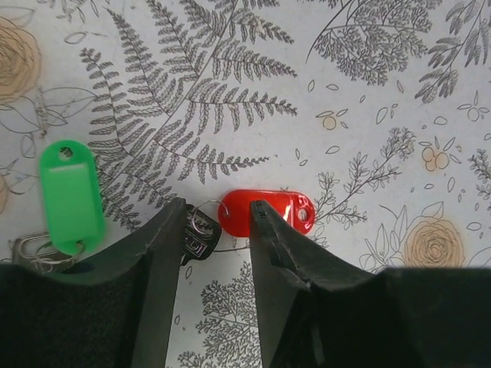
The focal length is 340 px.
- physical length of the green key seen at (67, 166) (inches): 1.9
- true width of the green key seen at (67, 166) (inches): 0.9
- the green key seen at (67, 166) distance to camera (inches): 5.7
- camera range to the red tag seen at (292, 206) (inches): 6.5
